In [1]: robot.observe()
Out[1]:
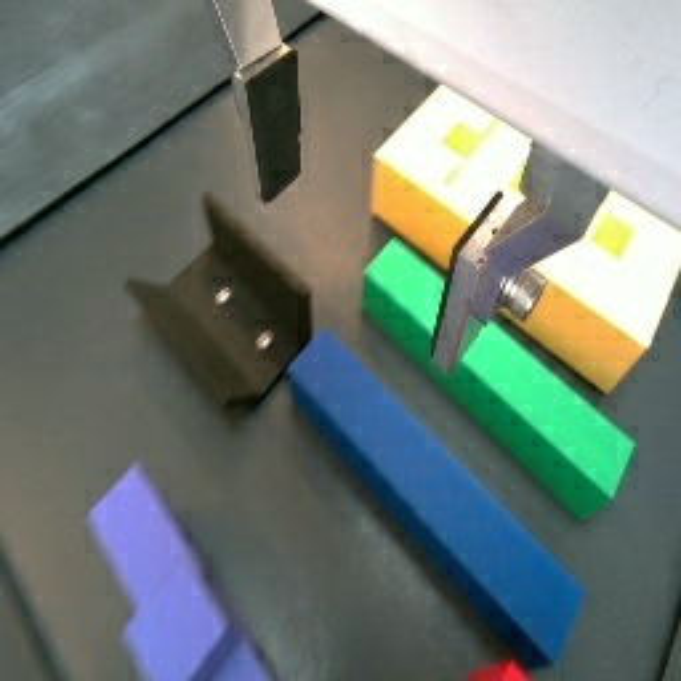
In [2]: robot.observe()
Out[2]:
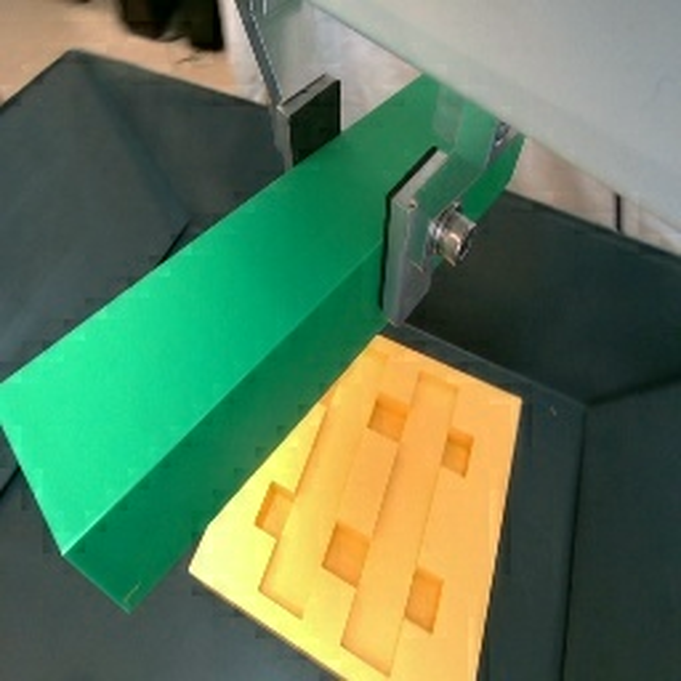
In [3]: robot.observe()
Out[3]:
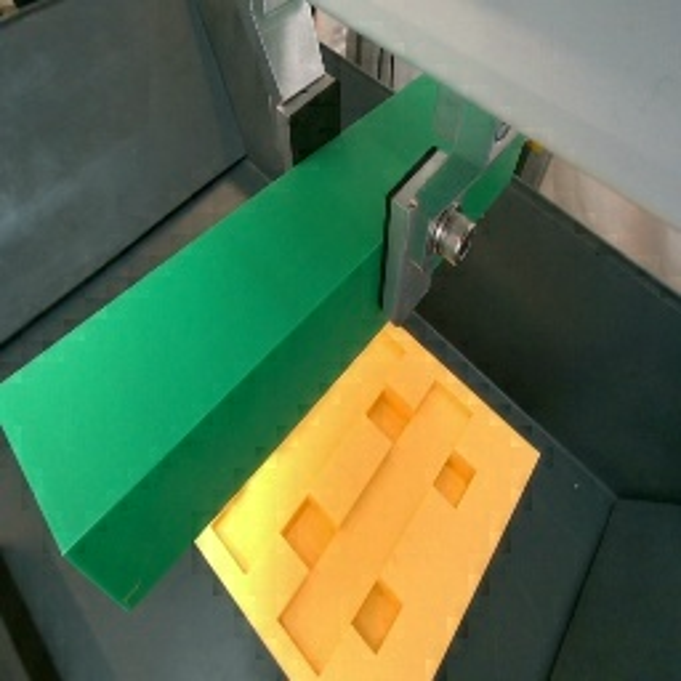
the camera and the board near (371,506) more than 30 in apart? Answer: No.
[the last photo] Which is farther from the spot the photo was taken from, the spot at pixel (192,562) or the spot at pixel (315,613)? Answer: spot at pixel (192,562)
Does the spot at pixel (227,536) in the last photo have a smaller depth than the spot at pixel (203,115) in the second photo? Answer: Yes.
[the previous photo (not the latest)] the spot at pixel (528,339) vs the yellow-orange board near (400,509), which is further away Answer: spot at pixel (528,339)
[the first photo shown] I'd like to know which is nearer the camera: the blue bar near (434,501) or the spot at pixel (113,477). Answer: blue bar near (434,501)
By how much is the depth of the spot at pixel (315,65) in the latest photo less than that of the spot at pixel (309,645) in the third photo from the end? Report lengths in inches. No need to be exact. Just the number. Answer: 4
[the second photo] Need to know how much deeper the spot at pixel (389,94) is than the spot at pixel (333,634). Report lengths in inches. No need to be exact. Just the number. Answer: 7
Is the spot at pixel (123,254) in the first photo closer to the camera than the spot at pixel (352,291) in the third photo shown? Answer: No.
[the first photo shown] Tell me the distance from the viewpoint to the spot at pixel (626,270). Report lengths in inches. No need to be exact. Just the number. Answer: 12
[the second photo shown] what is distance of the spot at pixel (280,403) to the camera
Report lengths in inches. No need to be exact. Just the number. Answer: 5
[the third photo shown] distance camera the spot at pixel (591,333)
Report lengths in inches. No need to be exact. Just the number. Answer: 14
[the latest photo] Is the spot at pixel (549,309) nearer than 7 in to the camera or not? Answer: No.
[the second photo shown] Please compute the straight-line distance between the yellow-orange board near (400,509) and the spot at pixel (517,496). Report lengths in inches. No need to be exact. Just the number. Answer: 5
